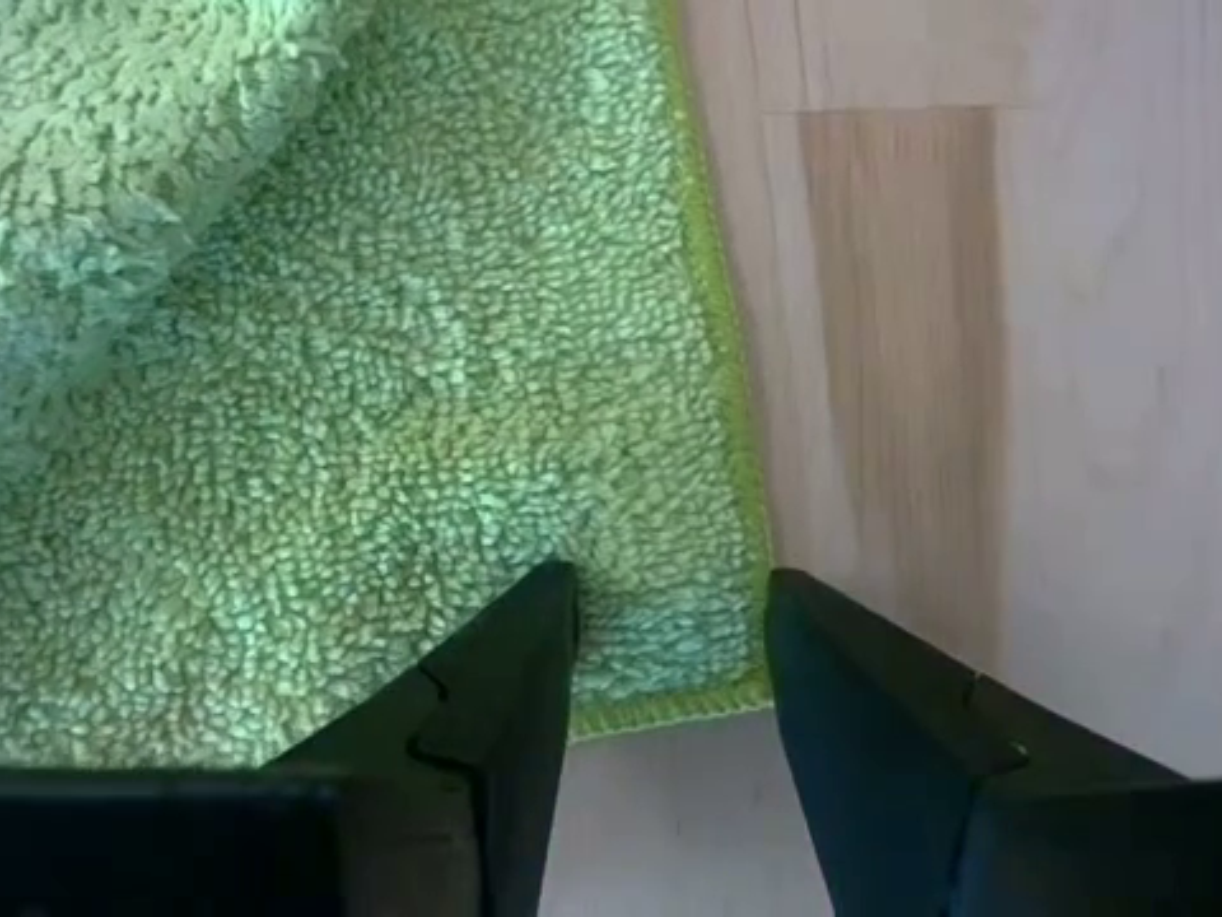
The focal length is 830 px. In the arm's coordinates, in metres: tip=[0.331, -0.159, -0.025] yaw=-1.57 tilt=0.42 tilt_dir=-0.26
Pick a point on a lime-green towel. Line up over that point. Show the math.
Lime-green towel: pixel (263, 345)
Where the gripper would land: (684, 610)
Offset right in the image ≈ -0.054 m
Offset up in the image ≈ 0.033 m
Image right, in the arm's axes = (cos(yaw), sin(yaw)) = (cos(-1.57), sin(-1.57)) = (0.001, -1.000)
Image up, in the arm's axes = (-sin(yaw), cos(yaw)) = (1.000, 0.001)
Move = offset right × image right + offset up × image up = -0.054 × (0.001, -1.000) + 0.033 × (1.000, 0.001) = (0.033, 0.054) m
Goal = tip + move = (0.331, -0.159) + (0.033, 0.054) = (0.364, -0.105) m
Length of the move = √(0.033² + 0.054²) = 0.063 m
Lined up already (within 0.02 m)? 0.063 ≥ 0.02, so no
